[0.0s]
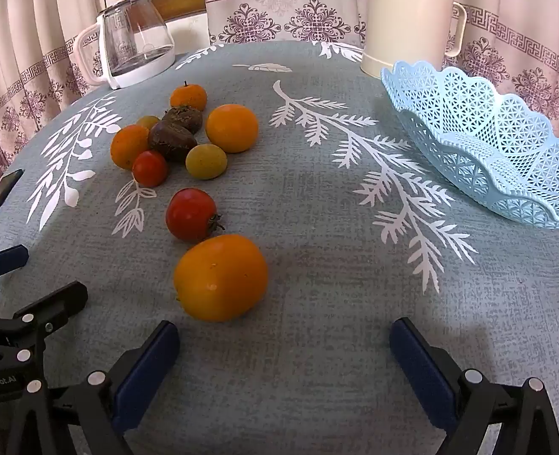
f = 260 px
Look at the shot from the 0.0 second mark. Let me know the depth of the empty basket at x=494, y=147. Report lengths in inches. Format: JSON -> {"estimate_in": 7.7}
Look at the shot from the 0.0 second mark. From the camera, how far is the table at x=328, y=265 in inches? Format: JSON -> {"estimate_in": 5.0}
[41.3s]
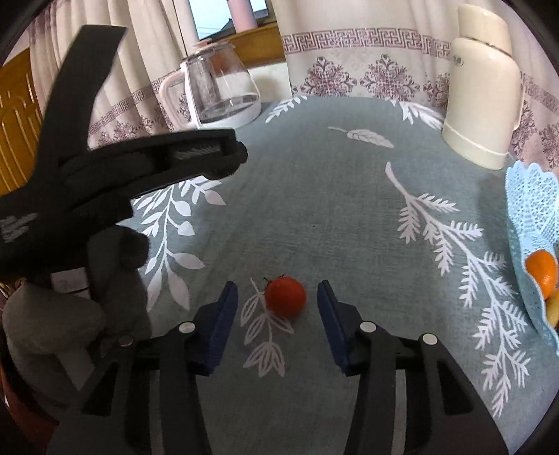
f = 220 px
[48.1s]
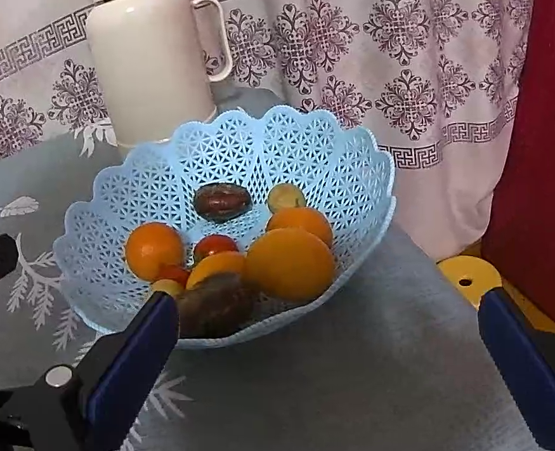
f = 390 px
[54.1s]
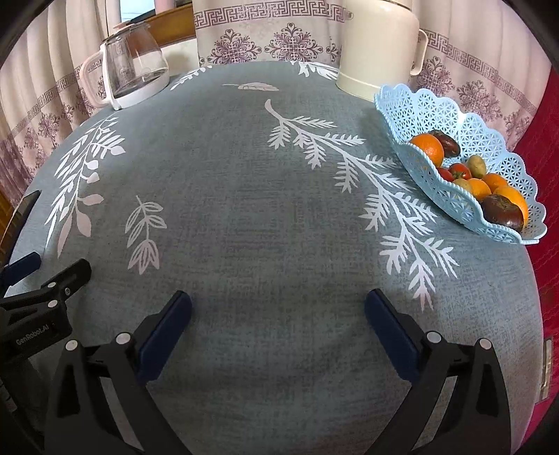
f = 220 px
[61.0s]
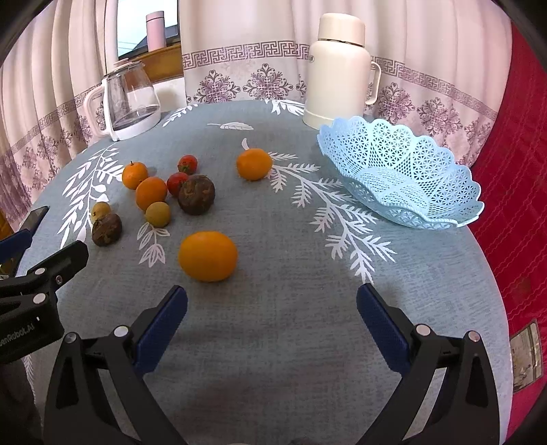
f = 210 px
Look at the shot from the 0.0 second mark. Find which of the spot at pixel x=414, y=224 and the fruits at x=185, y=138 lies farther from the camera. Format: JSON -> {"estimate": "fruits at x=185, y=138"}
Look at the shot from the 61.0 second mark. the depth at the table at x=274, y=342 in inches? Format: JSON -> {"estimate_in": 4.8}
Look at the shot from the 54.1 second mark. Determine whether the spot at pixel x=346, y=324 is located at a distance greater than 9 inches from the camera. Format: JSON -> {"estimate": false}
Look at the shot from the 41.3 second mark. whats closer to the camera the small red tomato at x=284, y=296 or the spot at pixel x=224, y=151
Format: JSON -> {"estimate": "spot at pixel x=224, y=151"}
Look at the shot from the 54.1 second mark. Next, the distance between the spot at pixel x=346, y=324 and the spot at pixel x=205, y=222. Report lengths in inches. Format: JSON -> {"estimate_in": 4.3}
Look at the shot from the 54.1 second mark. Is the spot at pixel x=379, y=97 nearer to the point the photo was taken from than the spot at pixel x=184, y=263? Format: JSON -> {"estimate": false}
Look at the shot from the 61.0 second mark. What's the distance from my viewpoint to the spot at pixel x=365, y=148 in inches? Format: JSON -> {"estimate_in": 10.7}
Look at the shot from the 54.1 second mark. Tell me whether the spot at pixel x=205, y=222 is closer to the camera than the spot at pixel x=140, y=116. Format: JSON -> {"estimate": true}
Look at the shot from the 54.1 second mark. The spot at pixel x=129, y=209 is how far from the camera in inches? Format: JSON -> {"estimate_in": 5.9}
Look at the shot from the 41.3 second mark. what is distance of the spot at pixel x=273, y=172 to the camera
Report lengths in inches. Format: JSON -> {"estimate_in": 10.0}
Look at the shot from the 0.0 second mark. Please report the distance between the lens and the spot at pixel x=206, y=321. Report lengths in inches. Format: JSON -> {"estimate_in": 4.3}
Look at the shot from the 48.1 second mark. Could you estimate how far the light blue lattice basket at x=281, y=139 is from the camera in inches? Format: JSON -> {"estimate_in": 11.9}
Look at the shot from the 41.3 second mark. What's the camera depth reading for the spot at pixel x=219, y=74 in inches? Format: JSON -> {"estimate_in": 13.1}
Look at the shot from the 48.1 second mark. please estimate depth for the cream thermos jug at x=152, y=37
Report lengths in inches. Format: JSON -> {"estimate_in": 13.2}
